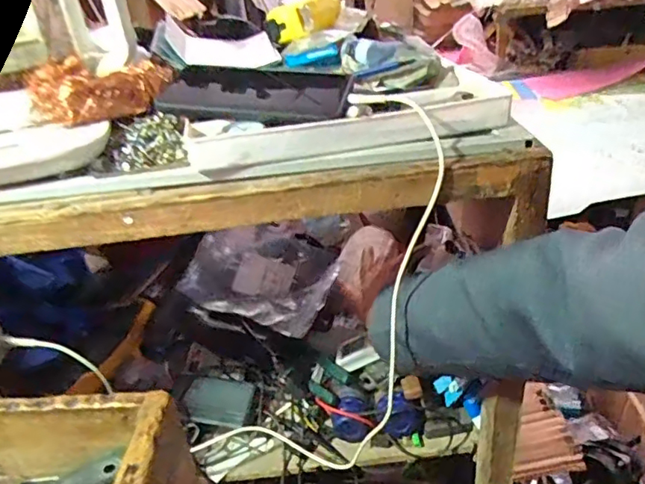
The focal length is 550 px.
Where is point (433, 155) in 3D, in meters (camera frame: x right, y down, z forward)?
(0.088, -0.069, 0.439)

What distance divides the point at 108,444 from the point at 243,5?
195.0 cm

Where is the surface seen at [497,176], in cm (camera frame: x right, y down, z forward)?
(13.9, -5.2, 43.8)

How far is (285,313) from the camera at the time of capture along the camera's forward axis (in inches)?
29.87

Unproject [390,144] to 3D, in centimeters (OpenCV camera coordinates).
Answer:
(5.4, -7.8, 44.1)

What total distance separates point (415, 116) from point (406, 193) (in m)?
0.062

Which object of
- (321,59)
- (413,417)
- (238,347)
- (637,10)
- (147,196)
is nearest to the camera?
(147,196)

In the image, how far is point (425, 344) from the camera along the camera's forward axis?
1.632 ft

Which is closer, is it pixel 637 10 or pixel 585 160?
pixel 585 160

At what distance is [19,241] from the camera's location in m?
0.442

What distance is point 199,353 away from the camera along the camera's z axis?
2.494ft

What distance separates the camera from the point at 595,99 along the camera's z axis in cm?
180.7

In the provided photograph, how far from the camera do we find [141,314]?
818 mm

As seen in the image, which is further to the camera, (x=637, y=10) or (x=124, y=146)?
(x=637, y=10)

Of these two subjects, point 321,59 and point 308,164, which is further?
point 321,59

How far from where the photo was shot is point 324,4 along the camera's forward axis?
58.5cm

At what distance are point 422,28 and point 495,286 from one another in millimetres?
2449

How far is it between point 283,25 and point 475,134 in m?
0.252

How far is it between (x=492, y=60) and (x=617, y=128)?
731mm

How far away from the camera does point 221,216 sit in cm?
44.2

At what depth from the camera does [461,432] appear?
0.673 metres

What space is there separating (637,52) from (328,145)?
83.14 inches

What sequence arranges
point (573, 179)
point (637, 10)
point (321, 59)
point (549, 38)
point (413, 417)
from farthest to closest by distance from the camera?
point (549, 38), point (637, 10), point (573, 179), point (413, 417), point (321, 59)
